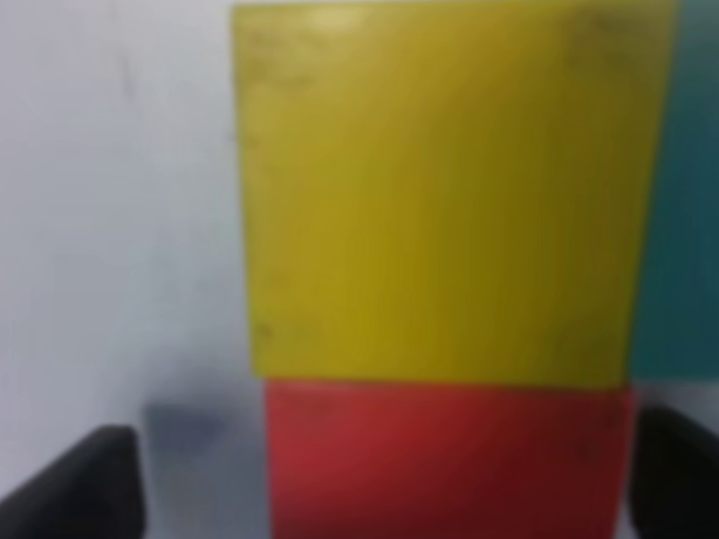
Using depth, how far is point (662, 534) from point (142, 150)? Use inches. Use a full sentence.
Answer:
The 3D distance between point (662, 534) and point (142, 150) comes to 3.7 inches.
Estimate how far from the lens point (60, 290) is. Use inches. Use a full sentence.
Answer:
Measured from the camera, point (60, 290) is 4.6 inches away.
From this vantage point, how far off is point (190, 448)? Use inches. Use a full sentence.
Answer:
The range from the camera to point (190, 448) is 4.9 inches.
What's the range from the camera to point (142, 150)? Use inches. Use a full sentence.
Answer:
The image puts point (142, 150) at a depth of 4.2 inches.
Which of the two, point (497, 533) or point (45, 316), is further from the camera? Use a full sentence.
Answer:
For point (497, 533) versus point (45, 316), the deeper object is point (45, 316).
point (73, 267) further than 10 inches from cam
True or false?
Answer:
False
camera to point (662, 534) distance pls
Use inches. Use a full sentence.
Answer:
The distance from the camera to point (662, 534) is 4.0 inches.
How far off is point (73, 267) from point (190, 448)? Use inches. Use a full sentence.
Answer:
As the crow flies, point (190, 448) to point (73, 267) is 1.5 inches.
